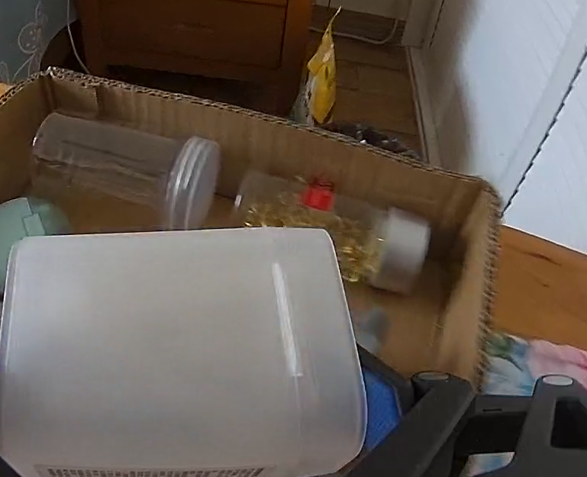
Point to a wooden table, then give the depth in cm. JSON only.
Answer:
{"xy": [567, 290], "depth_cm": 32.7}

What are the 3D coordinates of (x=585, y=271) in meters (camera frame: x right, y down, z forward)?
(0.194, 0.023, 0.339)

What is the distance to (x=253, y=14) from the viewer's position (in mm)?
1029

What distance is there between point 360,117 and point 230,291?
3.969 feet

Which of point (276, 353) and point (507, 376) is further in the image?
point (507, 376)

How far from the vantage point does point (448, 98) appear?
1194mm

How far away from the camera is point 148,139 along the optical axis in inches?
10.54

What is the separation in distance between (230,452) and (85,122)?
21.1 cm

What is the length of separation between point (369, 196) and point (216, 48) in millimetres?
913

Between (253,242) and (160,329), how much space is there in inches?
1.12

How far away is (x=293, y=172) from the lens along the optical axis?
28.1 cm

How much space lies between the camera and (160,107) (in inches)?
10.97

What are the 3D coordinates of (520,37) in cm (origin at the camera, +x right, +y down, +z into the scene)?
(37.2, -30.6, 81.1)

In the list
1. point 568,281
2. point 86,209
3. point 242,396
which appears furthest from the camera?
point 568,281

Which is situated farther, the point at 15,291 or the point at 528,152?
the point at 528,152

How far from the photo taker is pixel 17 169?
28.7 centimetres

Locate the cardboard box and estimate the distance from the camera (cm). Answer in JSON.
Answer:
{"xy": [469, 269], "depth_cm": 25.8}

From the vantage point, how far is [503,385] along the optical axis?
0.277 meters

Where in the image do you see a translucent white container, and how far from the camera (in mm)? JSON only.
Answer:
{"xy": [169, 343], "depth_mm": 111}

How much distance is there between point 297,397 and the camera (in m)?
0.110
